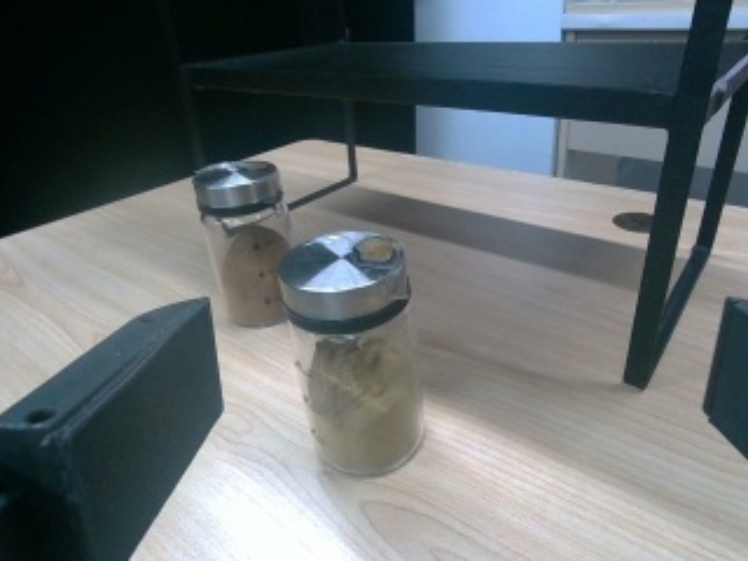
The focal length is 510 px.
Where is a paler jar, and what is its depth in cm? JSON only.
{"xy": [354, 351], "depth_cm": 27.7}
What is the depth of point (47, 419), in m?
0.058
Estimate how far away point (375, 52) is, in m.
0.562
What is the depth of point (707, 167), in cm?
155.1
